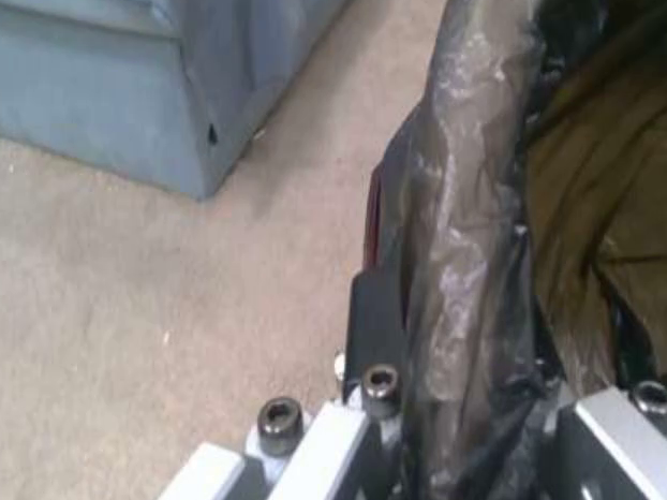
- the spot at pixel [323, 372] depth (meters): 0.51
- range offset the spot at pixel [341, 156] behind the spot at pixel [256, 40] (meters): 0.16
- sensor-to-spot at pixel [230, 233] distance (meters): 0.61
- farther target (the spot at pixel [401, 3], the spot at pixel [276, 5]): spot at pixel [401, 3]
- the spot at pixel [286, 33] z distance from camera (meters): 0.56
